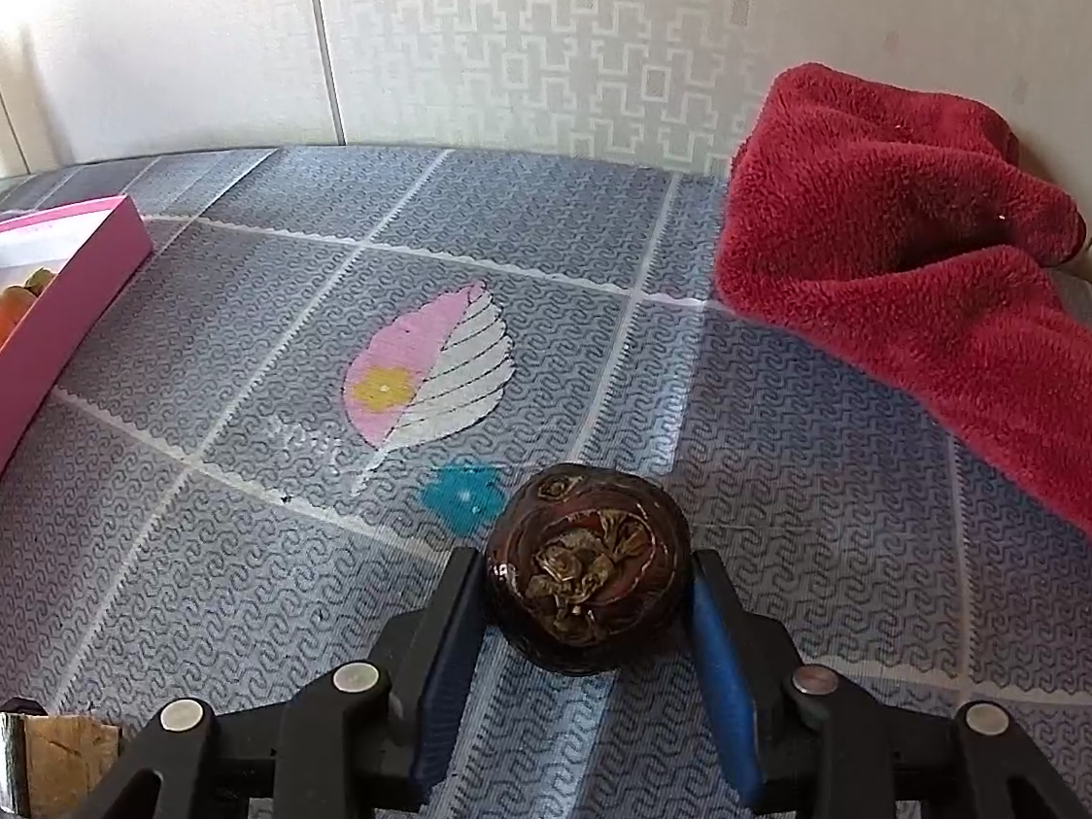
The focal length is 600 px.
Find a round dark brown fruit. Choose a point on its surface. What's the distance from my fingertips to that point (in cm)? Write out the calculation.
Where the fingertips would meet: pixel (588, 570), depth ~ 12.9 cm
Round dark brown fruit: pixel (589, 564), depth ~ 10.6 cm
Ahead = object depth - fingertip depth = 10.6 - 12.9 = -2.3 cm
Right of the fingertips ~ 0.0 cm
Down from the fingertips ~ -0.8 cm
Straight-line distance = sqrt(ahead**2 + right**2 + down**2) = sqrt((-2.3)**2 + 0.0**2 + (-0.8)**2) = 2.4 cm
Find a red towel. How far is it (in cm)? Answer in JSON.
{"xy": [1036, 351], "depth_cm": 11.9}
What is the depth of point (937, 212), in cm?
13.9
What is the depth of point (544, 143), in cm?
25.8
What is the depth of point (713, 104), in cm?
22.6
